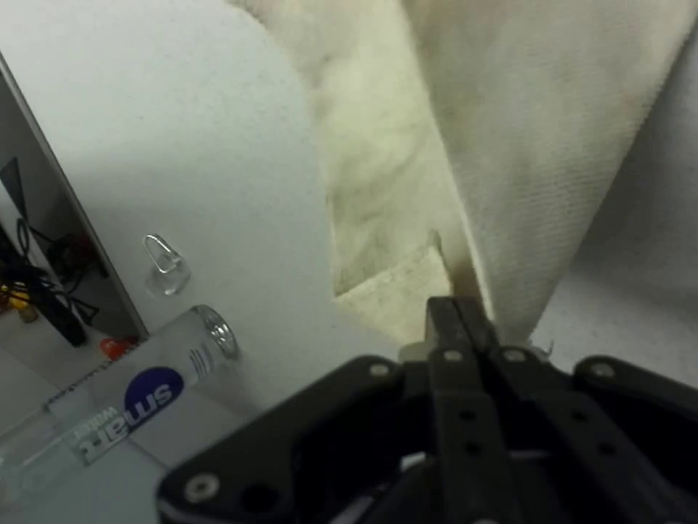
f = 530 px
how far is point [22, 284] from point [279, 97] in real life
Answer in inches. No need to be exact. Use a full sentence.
From point [279, 97] to point [22, 284] it is 38 in.
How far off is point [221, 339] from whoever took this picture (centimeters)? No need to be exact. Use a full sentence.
The camera is separated from point [221, 339] by 54 cm.
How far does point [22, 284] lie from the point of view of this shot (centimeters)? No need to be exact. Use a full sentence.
Point [22, 284] lies at roughly 107 cm from the camera.
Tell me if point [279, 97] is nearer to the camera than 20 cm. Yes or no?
no
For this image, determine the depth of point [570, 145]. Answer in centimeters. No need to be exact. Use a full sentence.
From where the picture was taken, point [570, 145] is about 17 cm away.
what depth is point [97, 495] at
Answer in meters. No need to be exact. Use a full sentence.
Along the camera's viewing axis, point [97, 495] is 0.61 m out.
